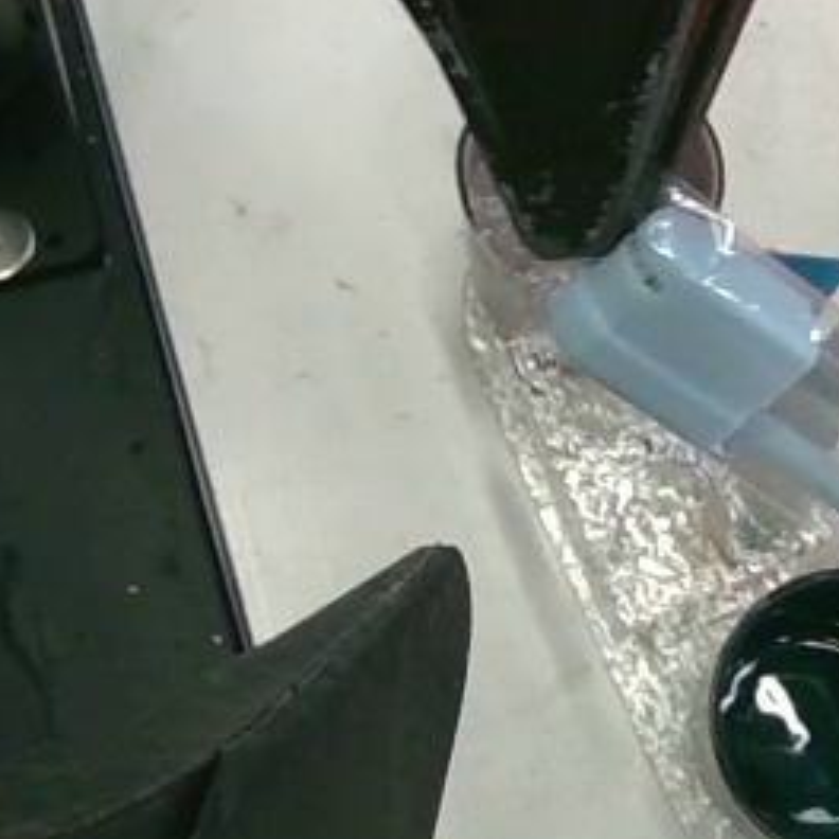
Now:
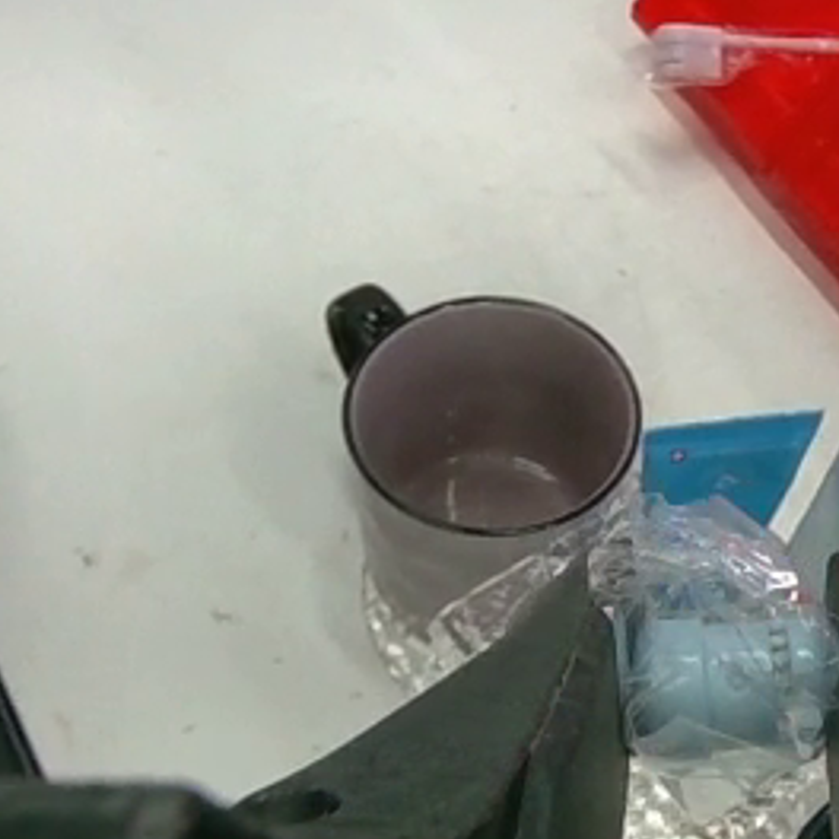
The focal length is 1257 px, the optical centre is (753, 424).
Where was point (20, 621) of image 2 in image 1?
[179, 253]
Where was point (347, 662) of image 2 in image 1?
[440, 348]
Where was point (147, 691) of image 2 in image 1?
[274, 336]
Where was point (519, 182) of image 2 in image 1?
out of view
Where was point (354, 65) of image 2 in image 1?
out of view
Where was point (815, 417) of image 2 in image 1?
out of view
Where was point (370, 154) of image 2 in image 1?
out of view
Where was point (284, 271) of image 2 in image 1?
out of view
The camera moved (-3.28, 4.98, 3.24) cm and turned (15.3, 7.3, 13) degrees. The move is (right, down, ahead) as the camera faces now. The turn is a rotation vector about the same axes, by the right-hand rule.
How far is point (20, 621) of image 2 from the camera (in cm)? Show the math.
In image 1: (179, 253)
Lens distortion: too large to triangulate
Depth by eye ≈ 40.8 cm
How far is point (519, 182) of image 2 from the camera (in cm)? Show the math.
In image 1: out of view, so can't triangulate
Depth by eye ≈ 55.9 cm
